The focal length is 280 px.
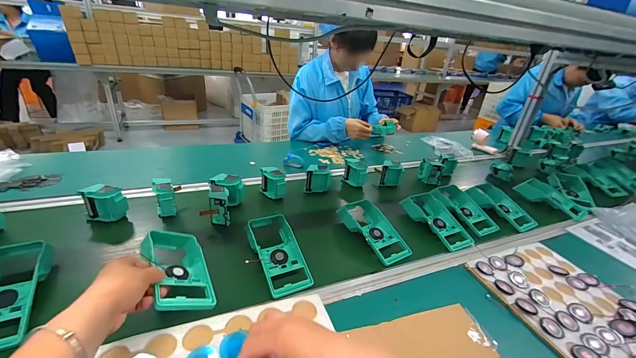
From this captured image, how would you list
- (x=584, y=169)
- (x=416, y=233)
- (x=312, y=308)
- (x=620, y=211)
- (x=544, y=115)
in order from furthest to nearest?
(x=544, y=115) → (x=584, y=169) → (x=620, y=211) → (x=416, y=233) → (x=312, y=308)

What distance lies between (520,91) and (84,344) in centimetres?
228.7

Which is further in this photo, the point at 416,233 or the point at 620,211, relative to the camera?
the point at 620,211

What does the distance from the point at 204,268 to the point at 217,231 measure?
20.4 cm

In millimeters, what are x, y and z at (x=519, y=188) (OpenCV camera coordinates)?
(694, 32, 978)

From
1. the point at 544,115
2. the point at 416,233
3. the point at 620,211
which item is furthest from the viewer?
the point at 544,115

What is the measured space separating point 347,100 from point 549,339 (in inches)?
41.30

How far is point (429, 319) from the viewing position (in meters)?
0.50

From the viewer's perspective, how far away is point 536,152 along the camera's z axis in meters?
1.48

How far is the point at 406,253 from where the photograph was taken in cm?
64.2

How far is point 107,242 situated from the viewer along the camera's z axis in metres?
0.60

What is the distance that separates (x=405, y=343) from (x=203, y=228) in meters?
0.48

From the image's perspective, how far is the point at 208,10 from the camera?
505mm

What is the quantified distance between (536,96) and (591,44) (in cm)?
39.4

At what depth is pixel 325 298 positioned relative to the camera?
50.9 cm

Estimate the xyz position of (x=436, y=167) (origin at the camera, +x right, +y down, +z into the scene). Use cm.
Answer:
(40.2, -3.8, 96.6)

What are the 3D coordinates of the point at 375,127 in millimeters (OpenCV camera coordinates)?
(245, -217, 1203)

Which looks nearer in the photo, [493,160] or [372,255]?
[372,255]

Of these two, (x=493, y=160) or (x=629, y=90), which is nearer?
(x=493, y=160)

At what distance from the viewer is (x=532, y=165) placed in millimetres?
1259

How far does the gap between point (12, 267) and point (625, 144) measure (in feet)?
9.64

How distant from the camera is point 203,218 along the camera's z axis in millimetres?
680

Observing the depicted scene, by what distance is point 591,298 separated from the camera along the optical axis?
0.57 m
